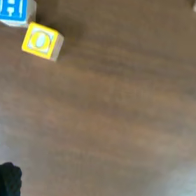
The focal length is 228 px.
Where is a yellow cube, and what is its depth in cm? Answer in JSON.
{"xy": [42, 40], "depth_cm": 23.7}
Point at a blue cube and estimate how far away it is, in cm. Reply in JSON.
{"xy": [15, 7], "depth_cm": 23.2}
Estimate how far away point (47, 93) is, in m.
0.270
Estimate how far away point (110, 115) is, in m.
0.278
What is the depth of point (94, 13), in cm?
27.1
